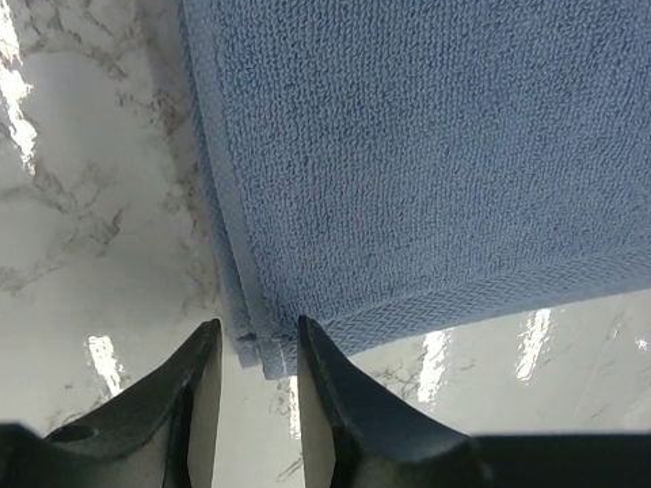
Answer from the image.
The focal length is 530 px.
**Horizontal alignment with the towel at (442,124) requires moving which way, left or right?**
Right.

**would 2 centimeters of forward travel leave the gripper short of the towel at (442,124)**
Yes.

